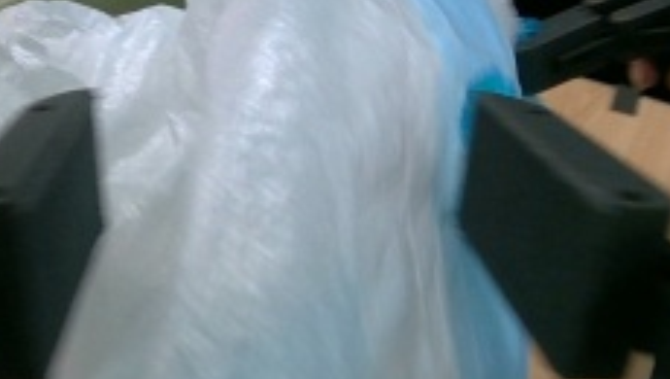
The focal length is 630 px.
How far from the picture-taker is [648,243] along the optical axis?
3.24 inches

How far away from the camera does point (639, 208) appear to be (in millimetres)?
82

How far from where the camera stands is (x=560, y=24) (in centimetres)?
27.5

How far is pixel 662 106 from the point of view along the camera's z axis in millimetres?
592

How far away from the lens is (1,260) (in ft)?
0.233

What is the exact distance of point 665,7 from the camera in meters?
0.258
